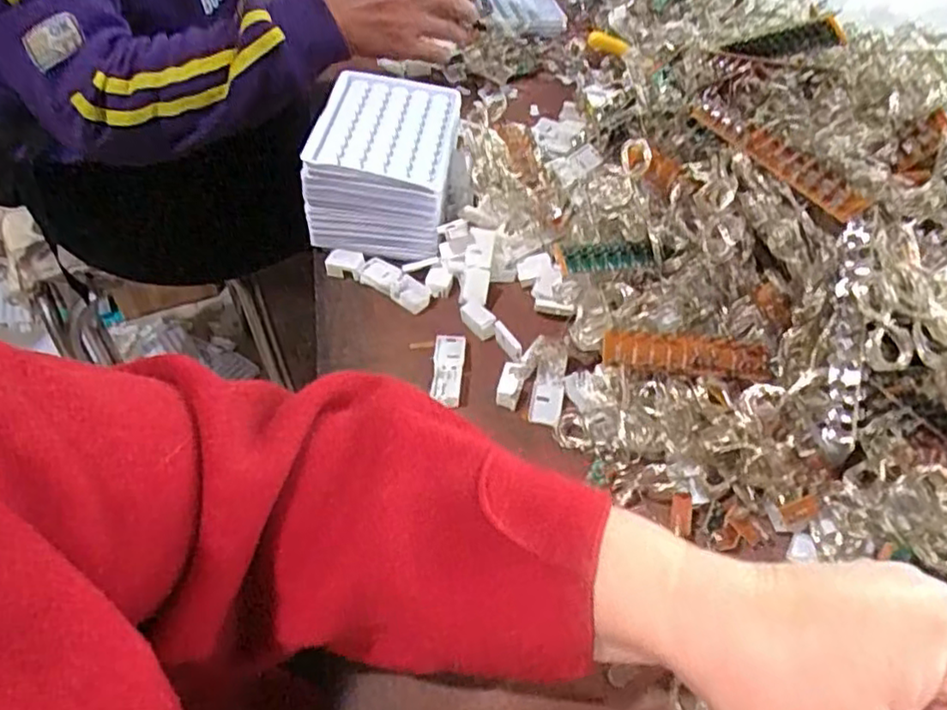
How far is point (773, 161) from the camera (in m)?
0.41
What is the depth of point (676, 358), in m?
0.40
